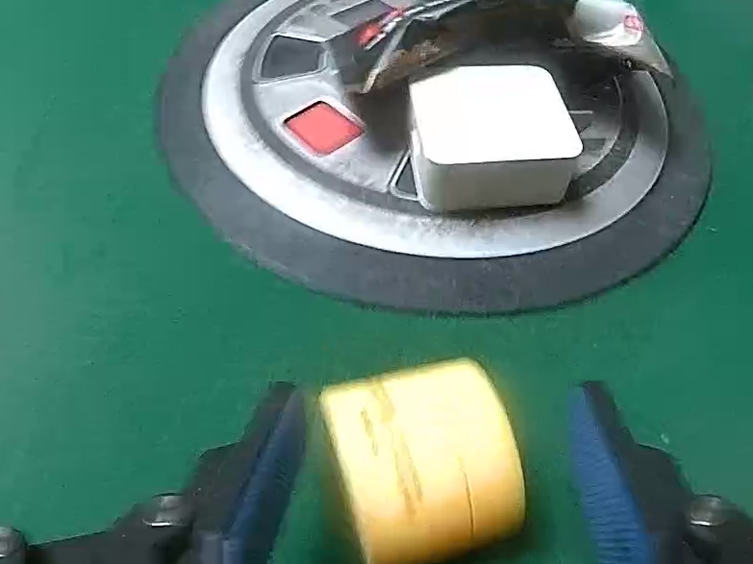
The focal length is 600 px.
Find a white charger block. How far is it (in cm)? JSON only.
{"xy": [495, 140], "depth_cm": 17.7}
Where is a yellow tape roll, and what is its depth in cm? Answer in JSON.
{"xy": [426, 448], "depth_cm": 11.4}
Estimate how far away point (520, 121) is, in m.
0.182
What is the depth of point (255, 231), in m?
0.179
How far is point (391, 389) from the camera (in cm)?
12.4
